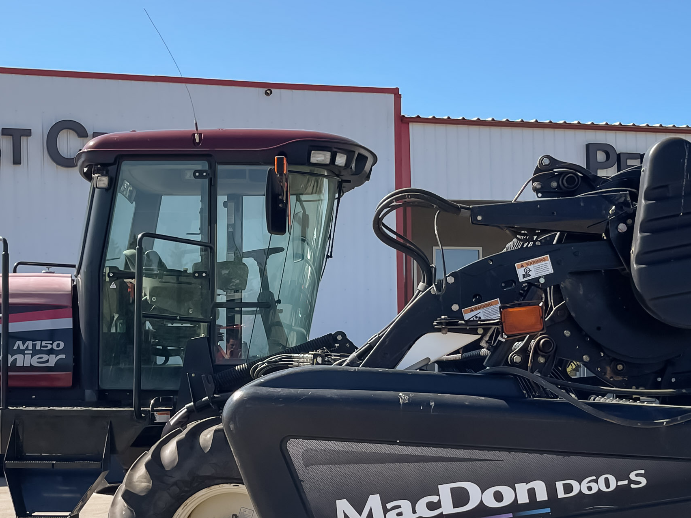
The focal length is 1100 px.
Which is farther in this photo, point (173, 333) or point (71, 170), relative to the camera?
point (71, 170)

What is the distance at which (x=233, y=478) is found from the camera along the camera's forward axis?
16.8 ft

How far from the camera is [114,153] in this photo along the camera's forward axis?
6390 millimetres

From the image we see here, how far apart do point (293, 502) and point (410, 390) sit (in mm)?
550

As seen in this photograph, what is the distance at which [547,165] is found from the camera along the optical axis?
4.84m

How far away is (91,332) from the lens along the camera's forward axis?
6404mm

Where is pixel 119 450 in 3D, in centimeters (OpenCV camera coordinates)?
(-128, 109, 612)

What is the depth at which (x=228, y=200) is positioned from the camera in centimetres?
639

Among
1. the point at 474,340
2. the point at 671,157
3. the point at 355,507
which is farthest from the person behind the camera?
the point at 474,340

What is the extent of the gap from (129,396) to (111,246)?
0.89 meters

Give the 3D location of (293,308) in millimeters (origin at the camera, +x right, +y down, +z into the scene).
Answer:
(-317, 304, 6635)

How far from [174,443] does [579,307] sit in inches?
77.6

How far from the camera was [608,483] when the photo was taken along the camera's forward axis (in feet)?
12.0

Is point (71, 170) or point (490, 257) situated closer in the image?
point (490, 257)

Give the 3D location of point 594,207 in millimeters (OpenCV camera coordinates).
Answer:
(1025, -204, 4678)

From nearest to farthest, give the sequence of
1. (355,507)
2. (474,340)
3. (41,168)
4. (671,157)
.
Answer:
(355,507)
(671,157)
(474,340)
(41,168)

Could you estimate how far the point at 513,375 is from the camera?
12.7 ft

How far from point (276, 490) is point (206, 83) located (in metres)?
16.0

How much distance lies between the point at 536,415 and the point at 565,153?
17.7m

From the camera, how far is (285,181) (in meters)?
5.87

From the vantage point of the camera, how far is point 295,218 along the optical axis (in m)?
6.49

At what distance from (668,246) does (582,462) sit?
3.80ft
